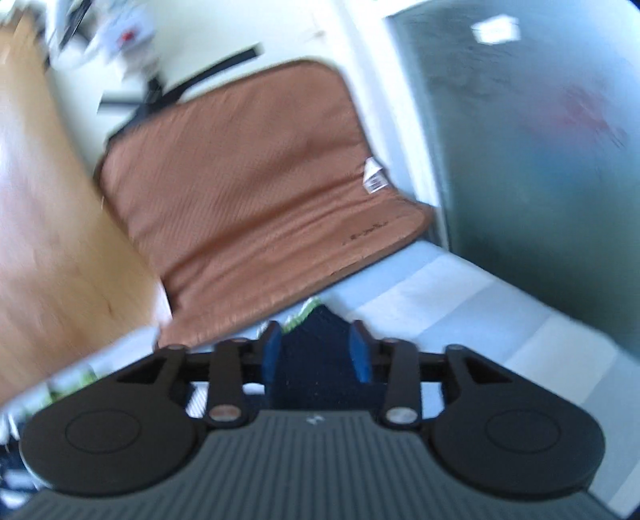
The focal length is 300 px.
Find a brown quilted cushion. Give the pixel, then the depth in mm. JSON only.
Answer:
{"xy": [248, 192], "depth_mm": 361}

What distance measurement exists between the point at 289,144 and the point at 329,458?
364 millimetres

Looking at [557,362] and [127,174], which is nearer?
[557,362]

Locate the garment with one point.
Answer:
[320, 320]

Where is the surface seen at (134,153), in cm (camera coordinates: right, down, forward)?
(-22.5, -13.1, 30.0)

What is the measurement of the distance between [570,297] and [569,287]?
16 mm

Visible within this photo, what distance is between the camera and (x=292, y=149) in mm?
361

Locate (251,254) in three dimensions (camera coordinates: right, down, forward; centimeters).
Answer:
(-8.8, -0.7, 38.9)

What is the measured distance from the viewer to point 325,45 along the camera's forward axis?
327mm

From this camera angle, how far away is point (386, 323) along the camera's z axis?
1.022 feet

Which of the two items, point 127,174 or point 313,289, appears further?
point 313,289

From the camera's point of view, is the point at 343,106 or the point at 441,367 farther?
the point at 343,106

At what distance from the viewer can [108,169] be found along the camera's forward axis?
0.29 m

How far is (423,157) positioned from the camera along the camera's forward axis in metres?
0.41

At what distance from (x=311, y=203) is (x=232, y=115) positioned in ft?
0.51

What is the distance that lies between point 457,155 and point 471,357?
0.35 m

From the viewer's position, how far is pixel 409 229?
1.356 feet

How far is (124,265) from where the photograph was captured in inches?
13.39

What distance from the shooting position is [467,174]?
35.5 cm
